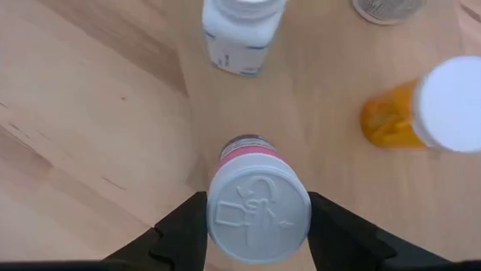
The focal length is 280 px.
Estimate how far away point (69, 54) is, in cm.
23.5
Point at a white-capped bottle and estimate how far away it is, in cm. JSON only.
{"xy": [240, 21], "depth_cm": 12.3}
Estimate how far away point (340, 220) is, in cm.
7.9
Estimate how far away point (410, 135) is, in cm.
14.5
